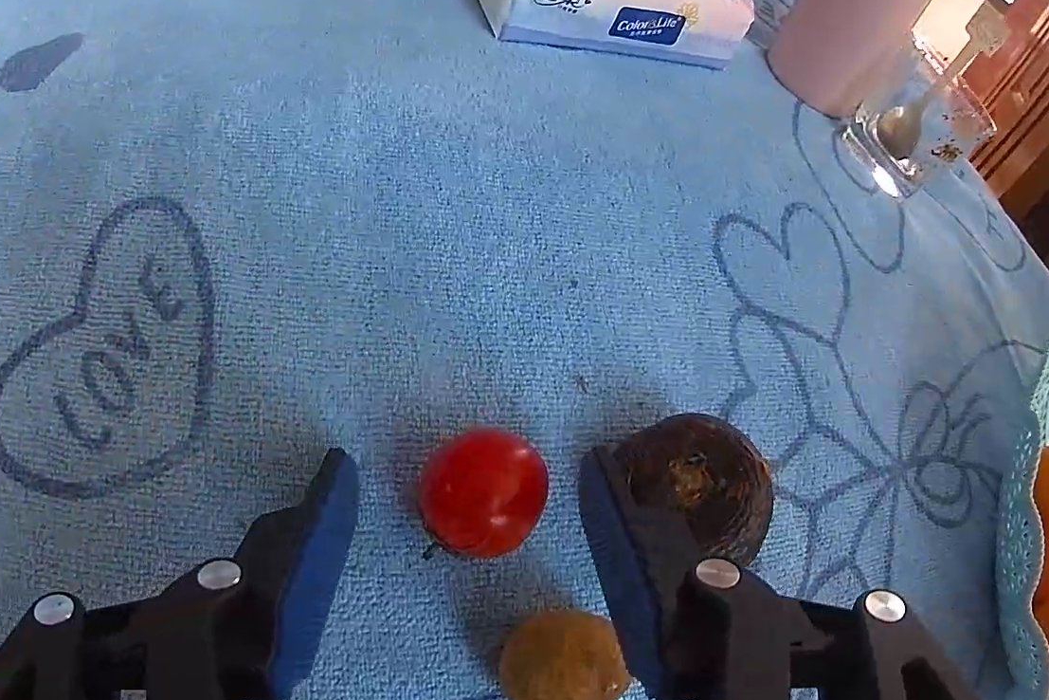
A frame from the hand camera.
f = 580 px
**To get to the red fruit at (483, 494) in this view, which way must the dark round fruit at (701, 484) slide, left or right?**
left

**Quick check: is the red fruit at (483, 494) too wide for fingers that open to 10 mm?**
yes

**The brownish-yellow fruit at (558, 669) stays where it is. Does the dark round fruit at (701, 484) need to move up or down in the image to get there?**
down

**Which way does the red fruit at (483, 494) have to go in the picture to reach the brownish-yellow fruit at (558, 669)? Up or down?**
down

